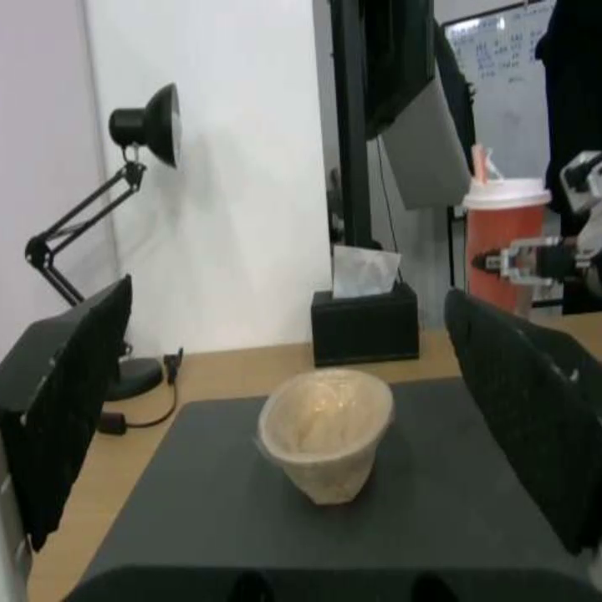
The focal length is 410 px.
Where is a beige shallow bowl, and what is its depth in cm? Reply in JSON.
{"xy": [323, 423], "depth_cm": 54.0}
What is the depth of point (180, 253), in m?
1.005
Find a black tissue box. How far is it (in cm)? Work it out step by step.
Position in the image: (363, 329)
Opposite edges: (313, 329), (417, 319)
Size in pixels = √((417 - 313)² + (329 - 319)²) = 104 px
Actual size ≈ 19.5 cm
Depth = focal length · actual size / size in pixels = 410 · 19.5 / 104 = 76.9 cm
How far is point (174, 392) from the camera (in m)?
0.810
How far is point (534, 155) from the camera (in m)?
2.640
